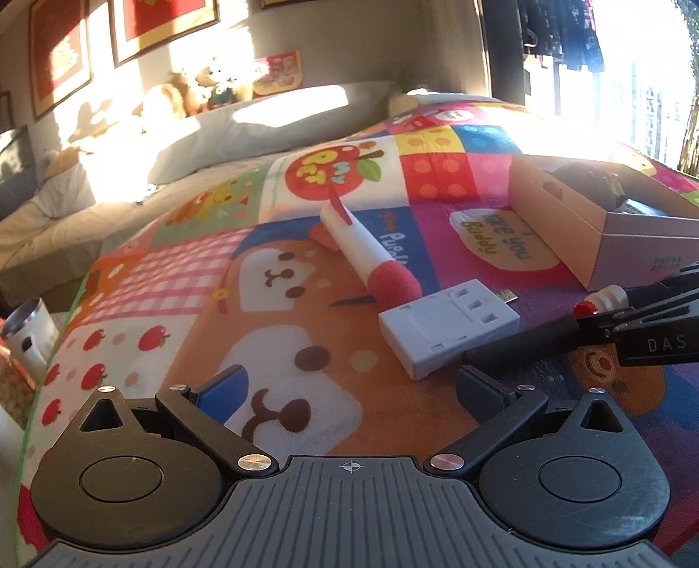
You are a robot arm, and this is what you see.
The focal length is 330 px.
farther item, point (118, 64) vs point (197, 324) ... point (118, 64)
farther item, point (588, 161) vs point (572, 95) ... point (572, 95)
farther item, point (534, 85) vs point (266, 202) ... point (534, 85)
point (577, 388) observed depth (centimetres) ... 14.3
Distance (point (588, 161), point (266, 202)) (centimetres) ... 43.2
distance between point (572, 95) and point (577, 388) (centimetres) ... 338.7
